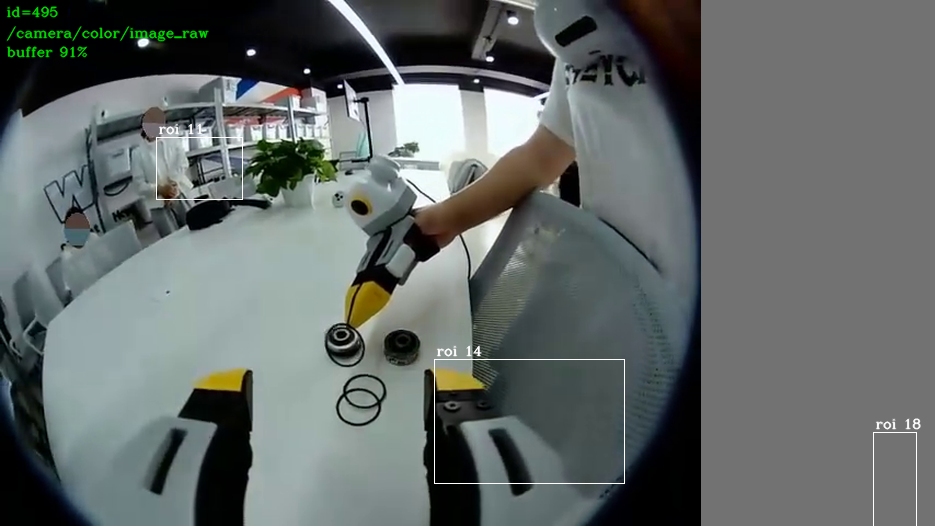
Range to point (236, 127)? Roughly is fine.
2.19 metres
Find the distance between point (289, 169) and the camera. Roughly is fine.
0.80 metres
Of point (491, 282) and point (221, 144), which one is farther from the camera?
point (221, 144)
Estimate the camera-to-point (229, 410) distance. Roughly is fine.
0.07 metres
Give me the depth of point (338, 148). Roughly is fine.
5.39 metres
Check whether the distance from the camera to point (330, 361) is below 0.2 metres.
no
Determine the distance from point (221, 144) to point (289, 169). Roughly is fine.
1.89 metres
